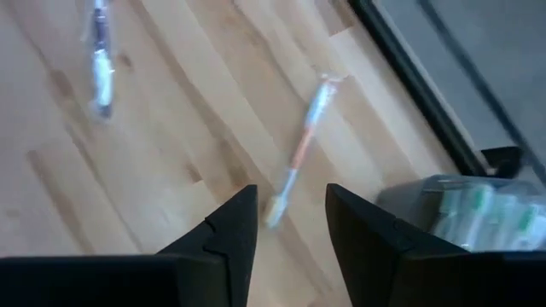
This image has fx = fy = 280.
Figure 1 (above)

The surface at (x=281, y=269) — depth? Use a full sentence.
Relative to the camera, the surface at (x=281, y=269) sits at a depth of 29.2 centimeters.
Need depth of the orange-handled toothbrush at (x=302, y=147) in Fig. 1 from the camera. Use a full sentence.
Looking through the camera, the orange-handled toothbrush at (x=302, y=147) in Fig. 1 is about 31.2 centimeters away.
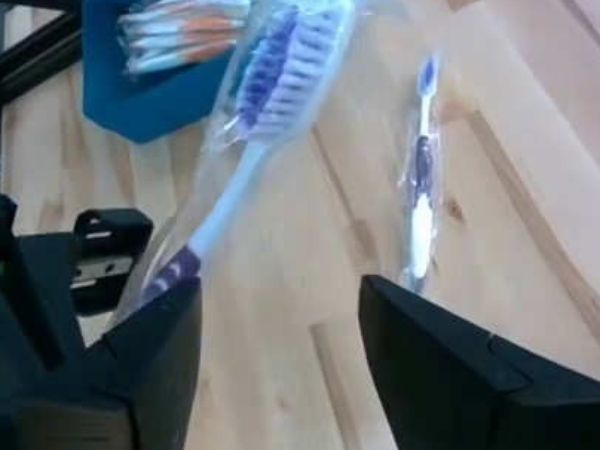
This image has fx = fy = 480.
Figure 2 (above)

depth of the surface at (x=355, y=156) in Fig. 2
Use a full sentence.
The scene depth at the surface at (x=355, y=156) in Fig. 2 is 39.8 centimeters.
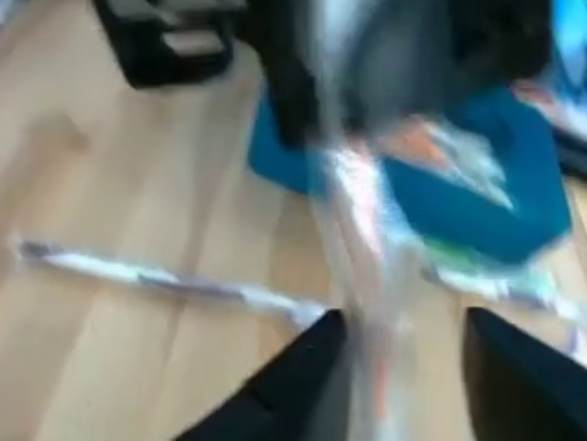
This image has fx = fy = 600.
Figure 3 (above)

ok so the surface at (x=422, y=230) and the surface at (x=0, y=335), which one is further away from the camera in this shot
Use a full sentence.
Of the pair the surface at (x=422, y=230) and the surface at (x=0, y=335), the one farther out is the surface at (x=422, y=230).
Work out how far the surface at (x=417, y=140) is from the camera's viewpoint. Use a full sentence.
Looking through the camera, the surface at (x=417, y=140) is about 52.4 centimeters away.
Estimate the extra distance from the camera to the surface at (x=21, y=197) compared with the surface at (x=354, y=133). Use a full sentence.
The difference in camera distance, the surface at (x=21, y=197) minus the surface at (x=354, y=133), is 25.7 centimeters.
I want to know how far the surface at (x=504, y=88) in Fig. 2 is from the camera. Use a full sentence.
From the look of it, the surface at (x=504, y=88) in Fig. 2 is 37.7 centimeters from the camera.
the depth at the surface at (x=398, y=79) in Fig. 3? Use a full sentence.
Looking through the camera, the surface at (x=398, y=79) in Fig. 3 is about 10.8 centimeters away.
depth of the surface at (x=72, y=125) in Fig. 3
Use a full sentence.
From the lens, the surface at (x=72, y=125) in Fig. 3 is about 41.7 centimeters away.
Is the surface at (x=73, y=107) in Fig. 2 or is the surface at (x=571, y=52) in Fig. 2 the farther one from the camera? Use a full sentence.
Looking at the surface at (x=73, y=107) in Fig. 2 and the surface at (x=571, y=52) in Fig. 2, the one further back is the surface at (x=73, y=107) in Fig. 2.
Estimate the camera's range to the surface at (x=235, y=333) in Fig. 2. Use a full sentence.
The surface at (x=235, y=333) in Fig. 2 lies at roughly 37.8 centimeters from the camera.
